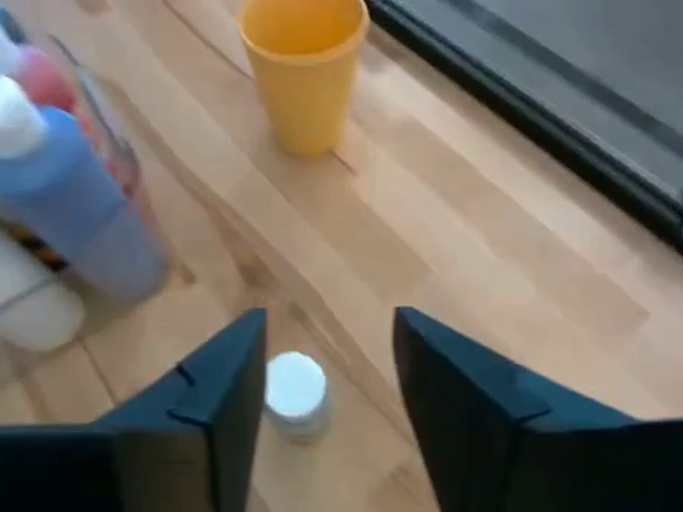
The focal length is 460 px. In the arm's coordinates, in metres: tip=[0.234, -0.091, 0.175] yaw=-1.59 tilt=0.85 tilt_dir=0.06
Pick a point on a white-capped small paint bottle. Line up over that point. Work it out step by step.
White-capped small paint bottle: at (298, 391)
Spot straight below the gripper: (345, 431)
Error right in the picture ≈ -0.019 m
Error up in the picture ≈ 0.004 m
Picture right, in the arm's axes = (cos(yaw), sin(yaw)) = (cos(-1.59), sin(-1.59)) = (-0.019, -1.000)
Picture up, in the arm's axes = (-sin(yaw), cos(yaw)) = (1.000, -0.019)
Move = error right × picture right + error up × picture up = -0.019 × (-0.019, -1.000) + 0.004 × (1.000, -0.019) = (0.004, 0.019) m
Target = tip + move = (0.234, -0.091) + (0.004, 0.019) = (0.238, -0.072) m
Distance to move = √(0.004² + 0.019²) = 0.019 m
Lined up to begin with (within 0.02 m)? 0.019 < 0.02, so yes
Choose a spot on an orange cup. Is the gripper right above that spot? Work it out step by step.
Orange cup: at (302, 70)
Spot straight below the gripper: (345, 431)
Error right in the picture ≈ -0.016 m
Error up in the picture ≈ 0.191 m
Picture right, in the arm's axes = (cos(yaw), sin(yaw)) = (cos(-1.59), sin(-1.59)) = (-0.019, -1.000)
Picture up, in the arm's axes = (-sin(yaw), cos(yaw)) = (1.000, -0.019)
Move = error right × picture right + error up × picture up = -0.016 × (-0.019, -1.000) + 0.191 × (1.000, -0.019) = (0.191, 0.012) m
Target = tip + move = (0.234, -0.091) + (0.191, 0.012) = (0.425, -0.079) m
Distance to move = √(0.191² + 0.012²) = 0.191 m
Lined up (within 0.02 m)? 0.191 ≥ 0.02, so no
